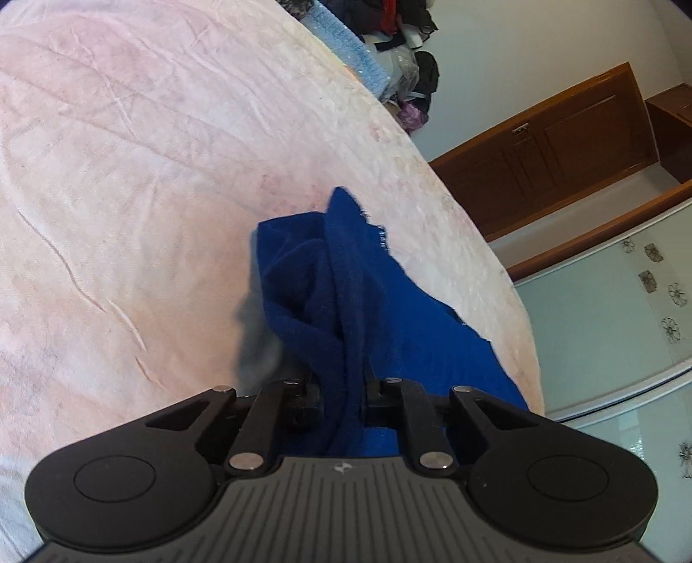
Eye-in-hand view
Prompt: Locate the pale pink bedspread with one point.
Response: (x=129, y=173)

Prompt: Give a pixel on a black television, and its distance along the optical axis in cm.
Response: I can't see the black television here.

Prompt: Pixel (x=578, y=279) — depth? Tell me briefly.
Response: About 120.7cm from the camera.

